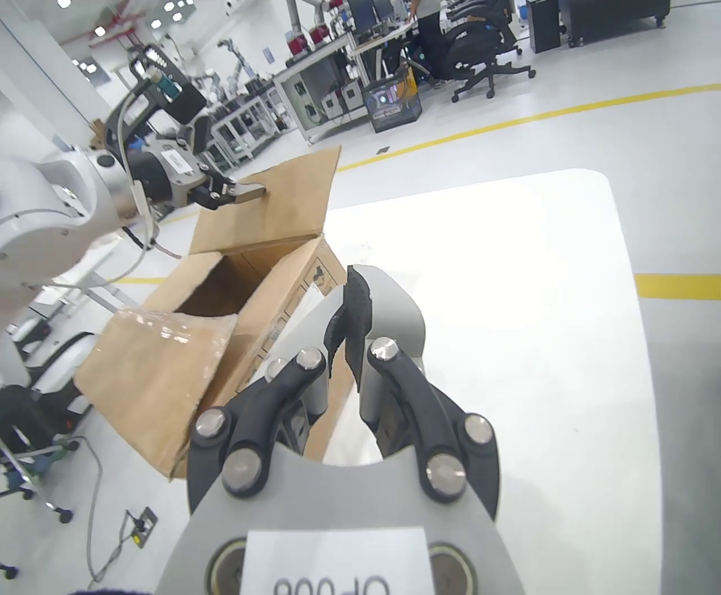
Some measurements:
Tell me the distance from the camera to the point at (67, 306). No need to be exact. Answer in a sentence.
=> That's 371 centimetres.
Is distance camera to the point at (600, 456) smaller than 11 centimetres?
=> no
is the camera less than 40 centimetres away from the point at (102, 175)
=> yes
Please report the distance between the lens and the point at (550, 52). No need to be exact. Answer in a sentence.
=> I'd estimate 231 centimetres.
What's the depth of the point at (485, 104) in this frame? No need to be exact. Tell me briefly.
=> Roughly 213 centimetres.
